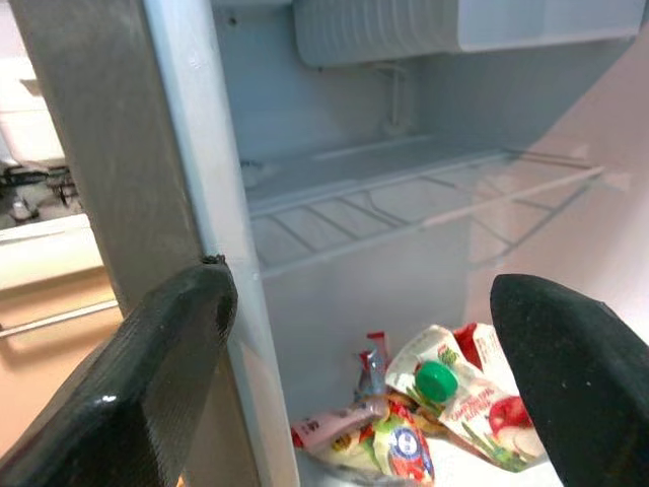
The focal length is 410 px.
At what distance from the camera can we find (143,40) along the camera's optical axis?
8.4cm

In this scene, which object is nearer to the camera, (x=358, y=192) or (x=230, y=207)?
(x=230, y=207)

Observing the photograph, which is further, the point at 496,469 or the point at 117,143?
the point at 496,469

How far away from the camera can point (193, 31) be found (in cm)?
8.9

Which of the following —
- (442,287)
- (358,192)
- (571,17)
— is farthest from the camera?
(442,287)

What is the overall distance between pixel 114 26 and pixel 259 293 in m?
0.07

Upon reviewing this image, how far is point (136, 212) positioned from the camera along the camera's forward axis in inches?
3.70

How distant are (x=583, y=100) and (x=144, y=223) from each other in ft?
1.30

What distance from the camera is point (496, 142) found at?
1.476 feet

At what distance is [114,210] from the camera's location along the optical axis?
9.2 cm

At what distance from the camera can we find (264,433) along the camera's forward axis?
0.444 ft

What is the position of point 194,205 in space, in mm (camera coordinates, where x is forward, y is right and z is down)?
(99, -32, -9)

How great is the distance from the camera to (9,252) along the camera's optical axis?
0.48m

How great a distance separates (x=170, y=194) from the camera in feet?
0.31

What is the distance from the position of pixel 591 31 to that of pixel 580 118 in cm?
9.4

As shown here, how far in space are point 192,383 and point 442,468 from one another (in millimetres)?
295

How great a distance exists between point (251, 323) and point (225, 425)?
3.7cm

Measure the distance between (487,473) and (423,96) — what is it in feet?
1.37

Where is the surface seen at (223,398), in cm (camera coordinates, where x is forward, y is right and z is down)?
(12.2, -3.1, 4.6)

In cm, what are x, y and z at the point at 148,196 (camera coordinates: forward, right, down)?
(9.4, -4.1, -1.0)

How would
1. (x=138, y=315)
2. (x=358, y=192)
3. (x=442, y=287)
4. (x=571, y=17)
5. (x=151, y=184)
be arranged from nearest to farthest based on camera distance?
(x=138, y=315) < (x=151, y=184) < (x=571, y=17) < (x=358, y=192) < (x=442, y=287)

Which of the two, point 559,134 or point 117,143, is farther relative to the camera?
point 559,134

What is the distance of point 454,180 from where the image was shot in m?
0.38
